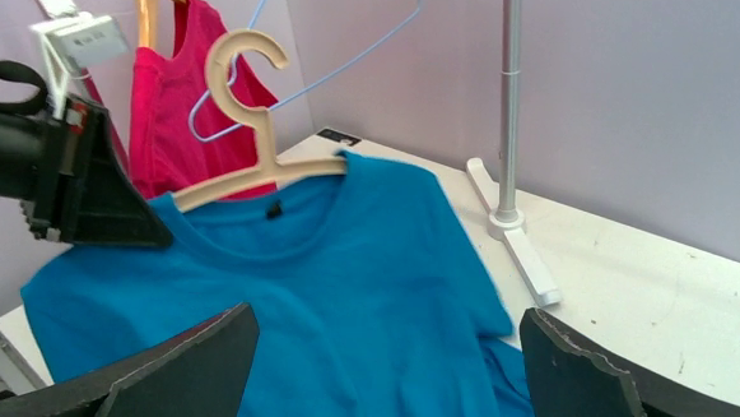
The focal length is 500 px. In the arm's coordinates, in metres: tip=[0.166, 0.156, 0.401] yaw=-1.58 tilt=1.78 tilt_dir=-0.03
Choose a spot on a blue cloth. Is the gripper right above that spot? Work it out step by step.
Blue cloth: pixel (386, 387)
Spot straight below the gripper: below the image
Offset right in the image ~ -0.047 m
Offset up in the image ~ 0.221 m
Image right, in the arm's axes = (cos(yaw), sin(yaw)) = (cos(-1.58), sin(-1.58)) = (-0.009, -1.000)
Image up, in the arm's axes = (-sin(yaw), cos(yaw)) = (1.000, -0.009)
Move = offset right * image right + offset up * image up = -0.047 * (-0.009, -1.000) + 0.221 * (1.000, -0.009) = (0.221, 0.045) m
New position = tip + move = (0.166, 0.156) + (0.221, 0.045) = (0.387, 0.201) m
Length of the move = sqrt(0.221**2 + 0.045**2) = 0.226 m
Lined up (within 0.02 m)? 0.226 >= 0.02, so no
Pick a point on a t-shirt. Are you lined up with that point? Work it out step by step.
T-shirt: pixel (168, 160)
Spot straight below the gripper: below the image
Offset right in the image ~ -0.251 m
Offset up in the image ~ 0.351 m
Image right, in the arm's axes = (cos(yaw), sin(yaw)) = (cos(-1.58), sin(-1.58)) = (-0.009, -1.000)
Image up, in the arm's axes = (-sin(yaw), cos(yaw)) = (1.000, -0.009)
Move = offset right * image right + offset up * image up = -0.251 * (-0.009, -1.000) + 0.351 * (1.000, -0.009) = (0.353, 0.248) m
New position = tip + move = (0.166, 0.156) + (0.353, 0.248) = (0.519, 0.404) m
Length of the move = sqrt(0.353**2 + 0.248**2) = 0.431 m
Lined up (within 0.02 m)? 0.431 >= 0.02, so no
